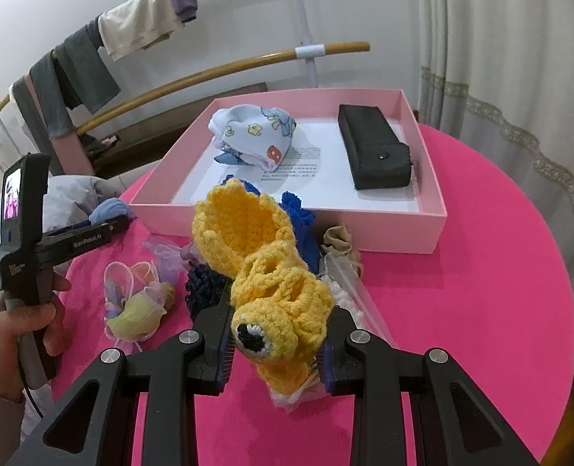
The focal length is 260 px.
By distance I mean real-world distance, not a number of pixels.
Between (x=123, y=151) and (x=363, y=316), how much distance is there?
1480mm

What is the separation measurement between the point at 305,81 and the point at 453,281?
1.525m

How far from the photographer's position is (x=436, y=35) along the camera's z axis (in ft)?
3.036

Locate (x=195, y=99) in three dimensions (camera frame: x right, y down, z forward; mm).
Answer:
(-534, -789, 1357)

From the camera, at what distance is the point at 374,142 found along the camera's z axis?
0.265m

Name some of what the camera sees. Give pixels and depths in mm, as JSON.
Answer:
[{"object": "black case", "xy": [374, 153], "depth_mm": 255}, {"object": "patterned baby cloth", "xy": [254, 136], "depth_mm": 263}, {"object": "pink box", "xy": [425, 228], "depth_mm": 182}, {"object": "yellow crochet toy", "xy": [271, 279], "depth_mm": 92}]

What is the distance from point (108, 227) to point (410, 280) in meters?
0.302

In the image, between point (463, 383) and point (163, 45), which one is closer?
point (463, 383)

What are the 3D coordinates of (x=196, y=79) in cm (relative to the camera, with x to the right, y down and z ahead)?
(-39.9, -69.0, 99.1)

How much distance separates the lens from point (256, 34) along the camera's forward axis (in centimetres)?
112.9

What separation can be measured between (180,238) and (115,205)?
4.10 inches

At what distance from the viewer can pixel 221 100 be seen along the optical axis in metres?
0.384

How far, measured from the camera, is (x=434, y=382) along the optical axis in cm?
5.7

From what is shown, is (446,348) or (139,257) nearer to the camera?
(446,348)

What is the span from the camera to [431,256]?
0.672 ft

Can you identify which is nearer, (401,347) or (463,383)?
(463,383)

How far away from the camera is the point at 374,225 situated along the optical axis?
0.191m

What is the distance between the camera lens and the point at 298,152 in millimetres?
323
